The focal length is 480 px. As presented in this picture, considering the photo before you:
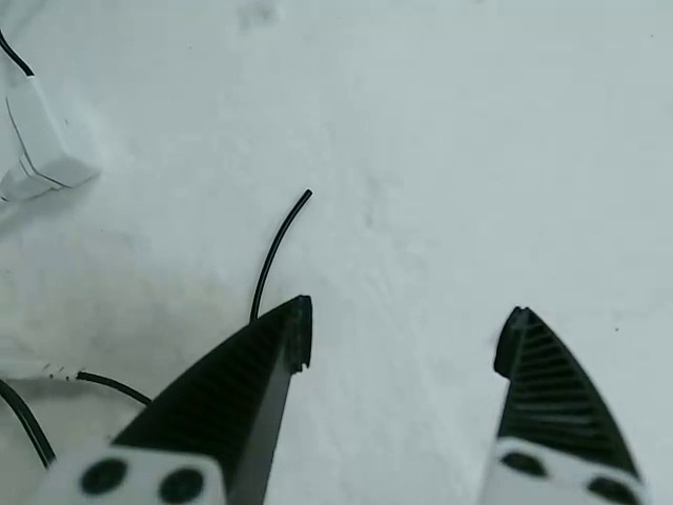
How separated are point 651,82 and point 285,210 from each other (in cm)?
19.7

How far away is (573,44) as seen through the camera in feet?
0.818

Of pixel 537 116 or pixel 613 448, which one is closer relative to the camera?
pixel 613 448

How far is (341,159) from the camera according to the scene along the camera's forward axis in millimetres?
247

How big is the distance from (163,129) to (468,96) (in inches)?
6.40

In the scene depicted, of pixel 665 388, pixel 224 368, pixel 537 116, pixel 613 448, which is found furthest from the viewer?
pixel 537 116

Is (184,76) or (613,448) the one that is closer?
(613,448)

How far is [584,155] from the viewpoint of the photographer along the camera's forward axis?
238 millimetres

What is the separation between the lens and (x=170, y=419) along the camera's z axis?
3.42 inches

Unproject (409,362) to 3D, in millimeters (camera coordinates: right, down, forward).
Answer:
(37, 55, 226)

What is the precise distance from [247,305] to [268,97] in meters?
0.112

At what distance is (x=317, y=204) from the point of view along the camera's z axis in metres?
0.244

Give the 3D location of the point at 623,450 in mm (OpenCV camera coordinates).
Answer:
(49, 34, 80)

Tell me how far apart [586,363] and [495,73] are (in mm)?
150

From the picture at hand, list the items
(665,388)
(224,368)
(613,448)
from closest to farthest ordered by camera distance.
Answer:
(613,448)
(224,368)
(665,388)

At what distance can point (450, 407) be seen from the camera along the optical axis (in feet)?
0.724

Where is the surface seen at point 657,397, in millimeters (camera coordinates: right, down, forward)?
(147, 68, 215)

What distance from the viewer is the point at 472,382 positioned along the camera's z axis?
22.2cm

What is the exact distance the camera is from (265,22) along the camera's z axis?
266 mm

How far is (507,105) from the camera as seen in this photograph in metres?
0.246

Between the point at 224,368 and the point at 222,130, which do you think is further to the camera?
the point at 222,130

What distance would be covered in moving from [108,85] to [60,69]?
32 millimetres

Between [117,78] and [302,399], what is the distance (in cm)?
20.0
